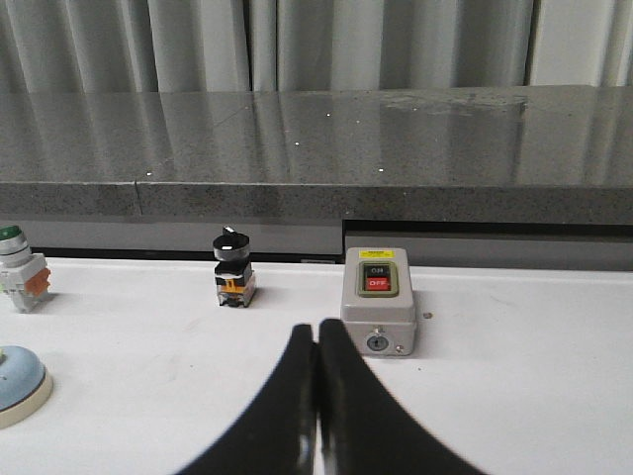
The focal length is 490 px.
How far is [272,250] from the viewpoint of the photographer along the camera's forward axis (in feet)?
1.815

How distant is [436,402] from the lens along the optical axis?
0.352m

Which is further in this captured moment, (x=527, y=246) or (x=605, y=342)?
(x=527, y=246)

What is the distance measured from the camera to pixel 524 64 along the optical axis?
102.5cm

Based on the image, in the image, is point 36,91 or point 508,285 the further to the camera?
point 36,91

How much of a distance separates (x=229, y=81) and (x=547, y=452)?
0.952 metres

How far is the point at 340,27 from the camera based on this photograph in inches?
41.20

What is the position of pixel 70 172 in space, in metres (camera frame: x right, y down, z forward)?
(-0.278, -0.061, 0.563)

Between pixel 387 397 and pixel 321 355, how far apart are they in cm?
1.7

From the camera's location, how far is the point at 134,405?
36.0cm

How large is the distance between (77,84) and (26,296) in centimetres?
86.4

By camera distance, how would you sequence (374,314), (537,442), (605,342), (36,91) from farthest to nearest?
(36,91) → (605,342) → (374,314) → (537,442)

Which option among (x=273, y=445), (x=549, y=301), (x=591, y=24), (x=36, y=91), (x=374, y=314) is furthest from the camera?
(x=36, y=91)

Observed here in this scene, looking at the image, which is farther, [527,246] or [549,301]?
[527,246]

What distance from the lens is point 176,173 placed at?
55.1cm

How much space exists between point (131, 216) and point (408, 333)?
13.24 inches

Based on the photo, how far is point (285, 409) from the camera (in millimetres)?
76

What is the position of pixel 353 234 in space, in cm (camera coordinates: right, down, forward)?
(4.4, 0.9, 53.2)

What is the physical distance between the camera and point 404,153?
0.594 m

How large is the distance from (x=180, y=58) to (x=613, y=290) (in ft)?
3.128

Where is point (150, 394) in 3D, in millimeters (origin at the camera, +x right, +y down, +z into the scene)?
(-123, 127, 370)

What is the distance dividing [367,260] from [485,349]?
0.398 ft

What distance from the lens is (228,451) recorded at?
0.065 meters
